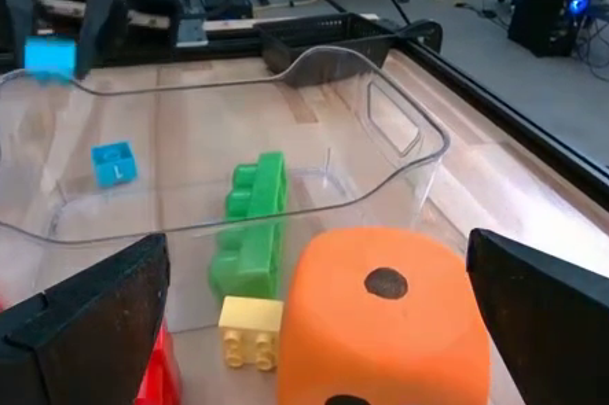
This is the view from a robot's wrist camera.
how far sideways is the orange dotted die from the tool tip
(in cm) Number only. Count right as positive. +2.5
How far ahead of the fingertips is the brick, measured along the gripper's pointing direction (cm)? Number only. 22.9
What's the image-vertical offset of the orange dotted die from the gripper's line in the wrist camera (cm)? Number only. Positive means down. +5.3
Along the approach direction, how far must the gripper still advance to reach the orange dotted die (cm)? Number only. 4.8
